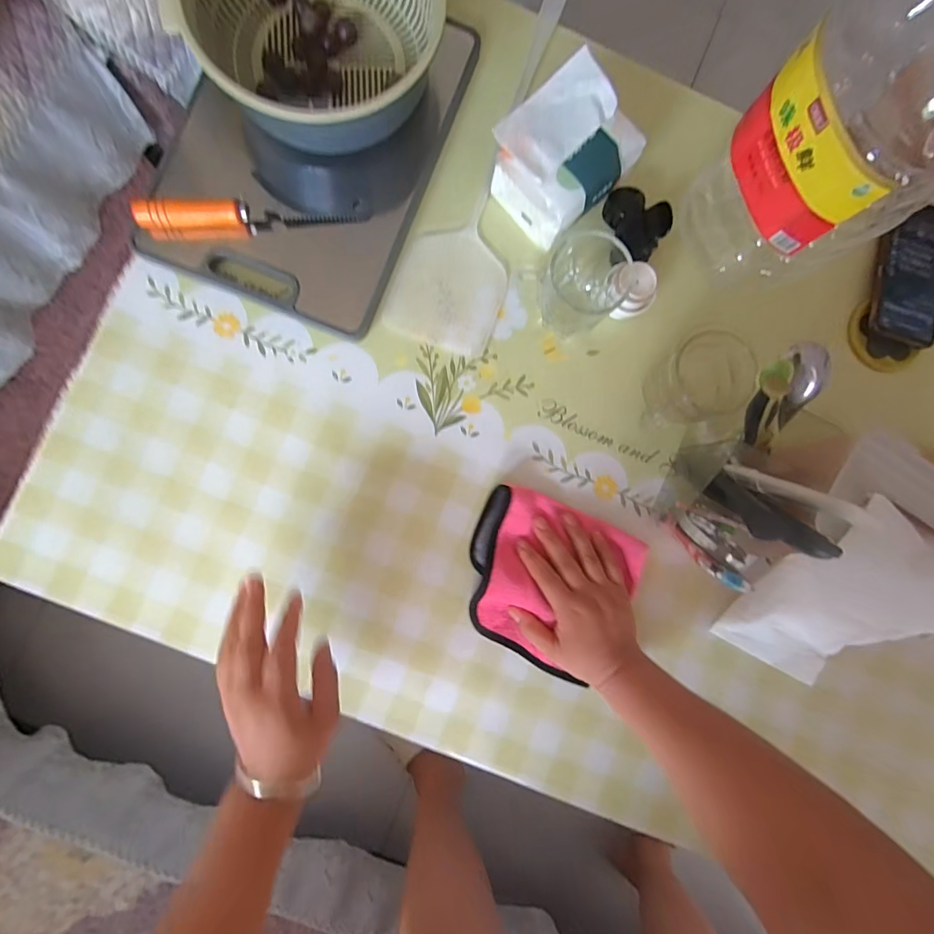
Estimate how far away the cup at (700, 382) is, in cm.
45.6
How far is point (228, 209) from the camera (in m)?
0.448
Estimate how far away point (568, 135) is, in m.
0.425
